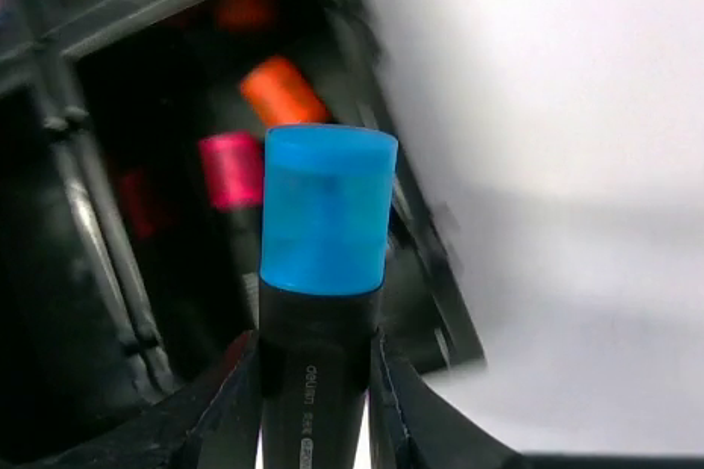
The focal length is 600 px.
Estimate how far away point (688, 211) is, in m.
0.256
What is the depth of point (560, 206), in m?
0.267
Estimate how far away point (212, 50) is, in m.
0.274
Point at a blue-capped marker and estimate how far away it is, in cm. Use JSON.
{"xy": [330, 174], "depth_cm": 11.3}
